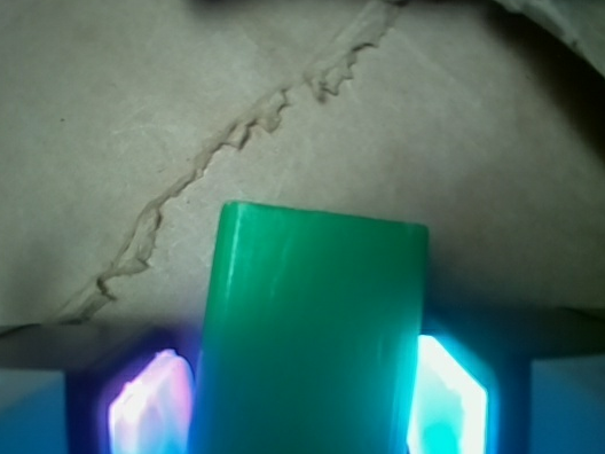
Input: Depth of the green block near <308, 335> from the viewer? I need it in centimetres.
Output: About 5.2 cm from the camera.
Input: At what distance from the camera does pixel <64, 233> appear? I need it in centimetres.
Output: It's 6.7 cm away.
